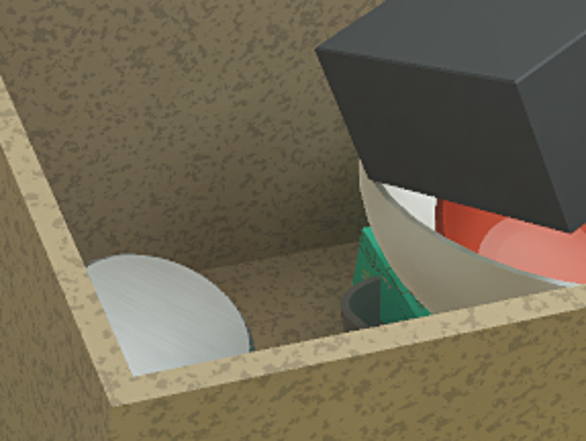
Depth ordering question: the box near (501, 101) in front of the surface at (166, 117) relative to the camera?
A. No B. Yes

B

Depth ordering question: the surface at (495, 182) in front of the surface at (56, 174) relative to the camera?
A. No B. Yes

B

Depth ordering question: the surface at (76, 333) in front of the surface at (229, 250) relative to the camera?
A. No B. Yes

B

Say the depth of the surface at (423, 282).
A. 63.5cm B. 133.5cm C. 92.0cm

A

